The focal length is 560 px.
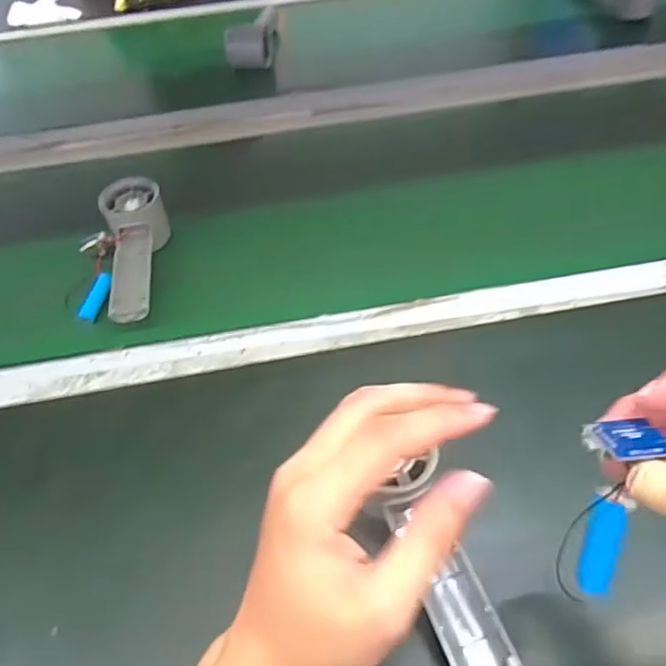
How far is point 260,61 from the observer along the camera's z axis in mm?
759

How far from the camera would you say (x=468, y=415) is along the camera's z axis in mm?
224

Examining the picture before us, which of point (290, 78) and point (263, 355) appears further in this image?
point (290, 78)

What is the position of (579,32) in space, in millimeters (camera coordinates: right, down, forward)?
(391, -477, 893)

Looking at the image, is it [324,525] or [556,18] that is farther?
[556,18]

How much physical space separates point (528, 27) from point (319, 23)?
34.4 centimetres

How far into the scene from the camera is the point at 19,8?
880mm

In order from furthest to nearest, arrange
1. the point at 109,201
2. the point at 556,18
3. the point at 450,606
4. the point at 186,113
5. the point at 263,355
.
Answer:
1. the point at 556,18
2. the point at 186,113
3. the point at 109,201
4. the point at 263,355
5. the point at 450,606

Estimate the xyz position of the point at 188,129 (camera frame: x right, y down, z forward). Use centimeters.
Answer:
(-18.7, -26.3, 71.4)

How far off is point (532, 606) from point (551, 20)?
86.5 cm

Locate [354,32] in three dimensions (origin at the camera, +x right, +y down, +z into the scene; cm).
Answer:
(3.6, -51.8, 95.9)

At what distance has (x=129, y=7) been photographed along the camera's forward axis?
935 millimetres

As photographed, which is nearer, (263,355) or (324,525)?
(324,525)

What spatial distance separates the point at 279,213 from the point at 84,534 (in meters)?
0.443

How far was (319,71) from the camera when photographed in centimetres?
97.7

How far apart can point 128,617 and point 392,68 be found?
932mm

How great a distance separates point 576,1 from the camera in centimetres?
87.5

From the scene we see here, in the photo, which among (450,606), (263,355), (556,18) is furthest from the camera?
(556,18)

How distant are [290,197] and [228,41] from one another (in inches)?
8.89

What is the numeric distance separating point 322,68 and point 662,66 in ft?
1.712

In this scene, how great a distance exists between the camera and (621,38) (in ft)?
2.848

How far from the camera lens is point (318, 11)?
0.932 metres

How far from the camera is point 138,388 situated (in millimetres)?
428
